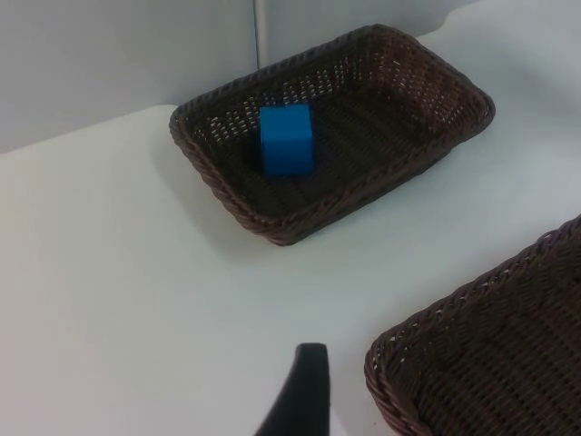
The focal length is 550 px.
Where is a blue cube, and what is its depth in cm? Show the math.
Location: (285, 124)
Edge pixels: (284, 106), (288, 175)
Span in the image = √((288 − 284)² + (175 − 106)²) = 69 px
True span ≈ 6.9 cm
Distance = focal length × true span ÷ span in the image = 550 × 6.9 ÷ 69 = 55.0 cm
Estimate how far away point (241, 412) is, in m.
0.45
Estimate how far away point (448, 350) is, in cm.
45.5
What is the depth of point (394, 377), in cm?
41.5
